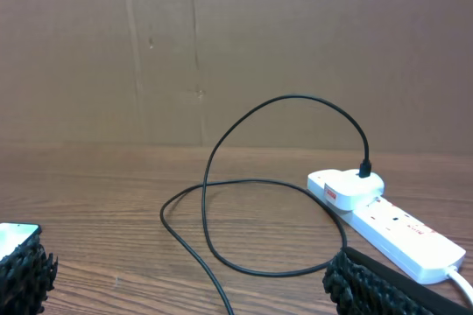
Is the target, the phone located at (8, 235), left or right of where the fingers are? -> Left.
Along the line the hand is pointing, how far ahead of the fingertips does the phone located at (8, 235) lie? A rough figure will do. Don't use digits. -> Twenty-four centimetres.
